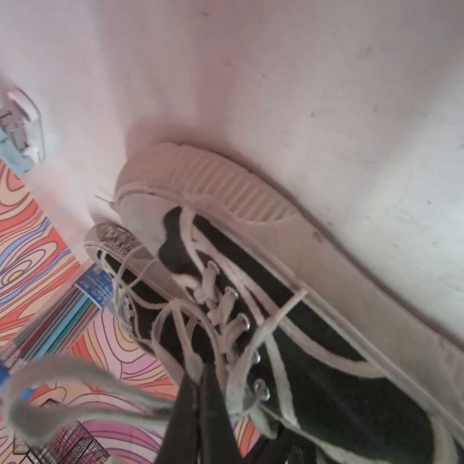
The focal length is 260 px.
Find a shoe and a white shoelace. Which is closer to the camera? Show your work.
Shoe: at (342, 368), depth ≈ 11.1 cm
White shoelace: at (219, 327), depth ≈ 15.8 cm
Compare the depths: 11.1 < 15.8
Closer: shoe
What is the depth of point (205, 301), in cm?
16.3
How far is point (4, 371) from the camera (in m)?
0.315
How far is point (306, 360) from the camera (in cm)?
11.4
